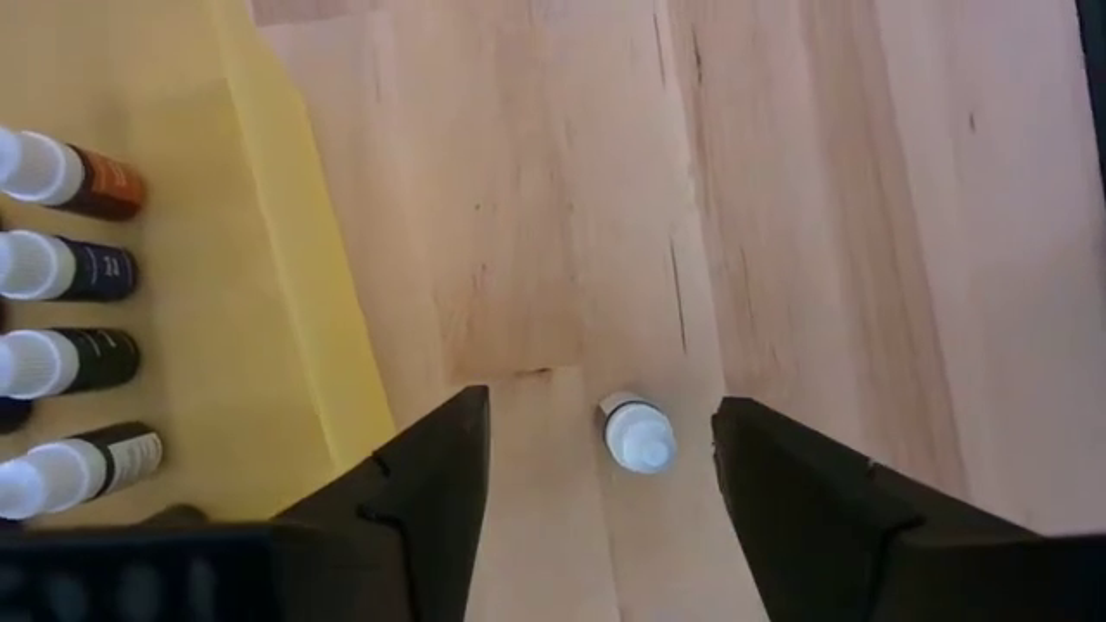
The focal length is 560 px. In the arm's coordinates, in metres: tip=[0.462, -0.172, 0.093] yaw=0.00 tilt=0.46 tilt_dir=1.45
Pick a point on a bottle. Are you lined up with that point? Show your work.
Bottle: at (636, 432)
Where the gripper would land: (575, 400)
Offset right in the picture ≈ 0.012 m
Offset up in the picture ≈ -0.007 m
Picture right, in the arm's axes = (cos(yaw), sin(yaw)) = (cos(0.00), sin(0.00)) = (1.000, 0.000)
Picture up, in the arm's axes = (-sin(yaw), cos(yaw)) = (0.000, 1.000)
Move = offset right × picture right + offset up × picture up = 0.012 × (1.000, 0.000) + (-0.007) × (0.000, 1.000) = (0.012, -0.007) m
New position = tip + move = (0.462, -0.172) + (0.012, -0.007) = (0.474, -0.179) m
Length of the move = √(0.012² + (-0.007)²) = 0.014 m
Lined up (within 0.02 m)? 0.014 < 0.02, so yes
